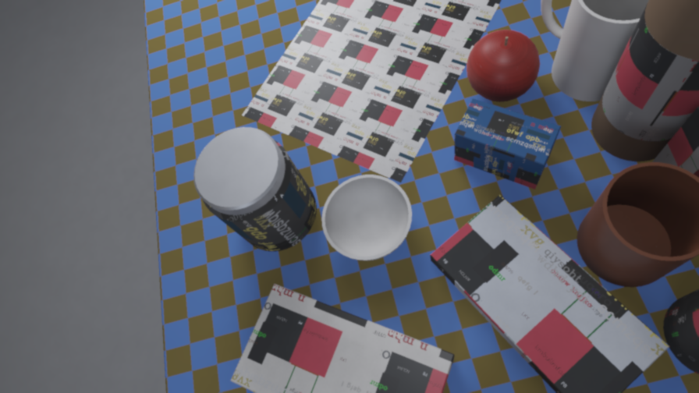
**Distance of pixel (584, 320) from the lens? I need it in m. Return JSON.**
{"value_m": 0.403}

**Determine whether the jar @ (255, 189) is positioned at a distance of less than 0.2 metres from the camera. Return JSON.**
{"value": false}

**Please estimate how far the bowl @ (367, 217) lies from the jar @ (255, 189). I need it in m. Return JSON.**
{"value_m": 0.134}

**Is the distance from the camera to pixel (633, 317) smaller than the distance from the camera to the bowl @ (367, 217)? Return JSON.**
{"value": true}

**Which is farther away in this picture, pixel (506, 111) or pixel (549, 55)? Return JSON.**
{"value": "pixel (549, 55)"}

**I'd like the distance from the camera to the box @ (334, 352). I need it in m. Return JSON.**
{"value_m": 0.413}

